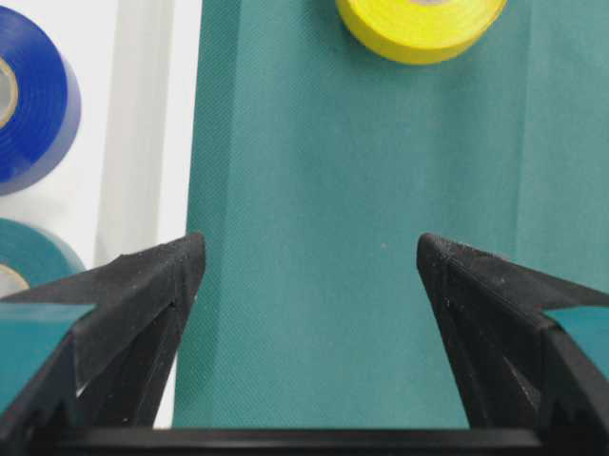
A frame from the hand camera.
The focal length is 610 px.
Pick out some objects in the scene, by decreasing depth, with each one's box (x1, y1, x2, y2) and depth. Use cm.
white tray: [0, 0, 202, 268]; 24.6 cm
yellow tape roll: [336, 0, 507, 65]; 24.6 cm
blue tape roll: [0, 7, 80, 195]; 22.9 cm
teal tape roll: [0, 218, 84, 297]; 22.2 cm

